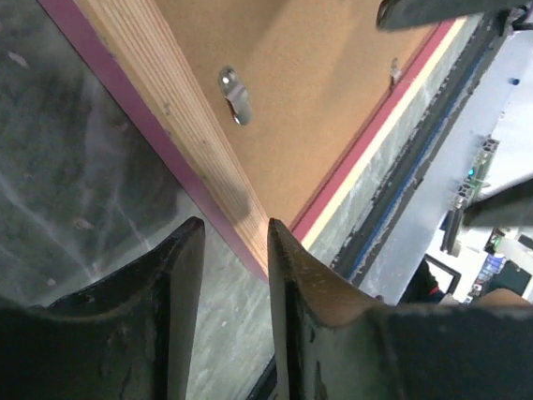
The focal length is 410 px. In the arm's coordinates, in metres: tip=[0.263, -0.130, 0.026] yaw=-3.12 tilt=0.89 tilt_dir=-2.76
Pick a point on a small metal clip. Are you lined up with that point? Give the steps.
Small metal clip: at (233, 90)
Going straight down, the gripper lands at: (222, 217)
Gap right in the image ≈ 0.009 m
Gap up in the image ≈ 0.047 m
Image right, in the arm's axes = (cos(yaw), sin(yaw)) = (cos(-3.12), sin(-3.12)) = (-1.000, -0.022)
Image up, in the arm's axes = (-sin(yaw), cos(yaw)) = (0.022, -1.000)
Move = gap right × image right + gap up × image up = 0.009 × (-1.000, -0.022) + 0.047 × (0.022, -1.000) = (-0.008, -0.047) m
New position = tip + move = (0.263, -0.130) + (-0.008, -0.047) = (0.255, -0.177) m
Distance to move = √((-0.008)² + (-0.047)²) = 0.048 m
Lined up (within 0.02 m)? 0.048 ≥ 0.02, so no
